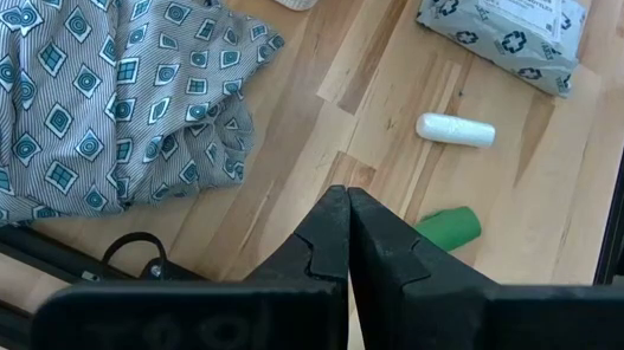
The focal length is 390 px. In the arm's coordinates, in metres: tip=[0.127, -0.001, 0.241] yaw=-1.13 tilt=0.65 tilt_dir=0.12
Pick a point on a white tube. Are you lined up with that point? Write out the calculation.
White tube: pixel (439, 127)
Where the gripper would land if it went straight down: (263, 231)
Error right in the picture ≈ 0.169 m
Error up in the picture ≈ 0.101 m
Picture right, in the arm's axes = (cos(yaw), sin(yaw)) = (cos(-1.13), sin(-1.13)) = (0.427, -0.904)
Picture up, in the arm's axes = (-sin(yaw), cos(yaw)) = (0.904, 0.427)
Move = error right * picture right + error up * picture up = 0.169 * (0.427, -0.904) + 0.101 * (0.904, 0.427) = (0.163, -0.110) m
Goal = tip + move = (0.127, -0.001) + (0.163, -0.110) = (0.290, -0.111) m
Length of the move = sqrt(0.163^2 + (-0.110)^2) = 0.197 m
Lined up (within 0.02 m)? 0.197 >= 0.02, so no
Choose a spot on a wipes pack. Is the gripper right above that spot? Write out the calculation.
Wipes pack: pixel (503, 14)
Where the gripper would land if it went straight down: (263, 231)
Error right in the picture ≈ 0.236 m
Error up in the picture ≈ 0.218 m
Picture right, in the arm's axes = (cos(yaw), sin(yaw)) = (cos(-1.13), sin(-1.13)) = (0.427, -0.904)
Picture up, in the arm's axes = (-sin(yaw), cos(yaw)) = (0.904, 0.427)
Move = error right * picture right + error up * picture up = 0.236 * (0.427, -0.904) + 0.218 * (0.904, 0.427) = (0.298, -0.120) m
Goal = tip + move = (0.127, -0.001) + (0.298, -0.120) = (0.425, -0.121) m
Length of the move = sqrt(0.298^2 + (-0.120)^2) = 0.321 m
Lined up (within 0.02 m)? 0.321 >= 0.02, so no
